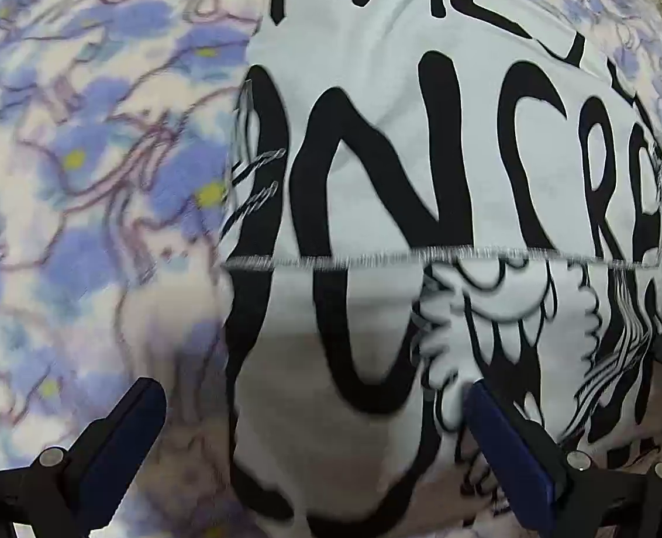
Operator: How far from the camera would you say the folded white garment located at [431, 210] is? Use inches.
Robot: Roughly 4.6 in.
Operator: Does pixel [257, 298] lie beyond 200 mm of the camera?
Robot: no
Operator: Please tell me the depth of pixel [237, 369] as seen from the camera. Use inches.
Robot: Somewhere near 4.8 in.
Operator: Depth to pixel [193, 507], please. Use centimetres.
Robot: Looks like 15.0 cm.
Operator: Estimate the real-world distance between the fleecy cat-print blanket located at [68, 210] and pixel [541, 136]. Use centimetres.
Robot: Around 23.3 cm.
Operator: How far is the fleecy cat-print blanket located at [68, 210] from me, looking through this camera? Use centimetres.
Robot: The depth is 14.9 cm.
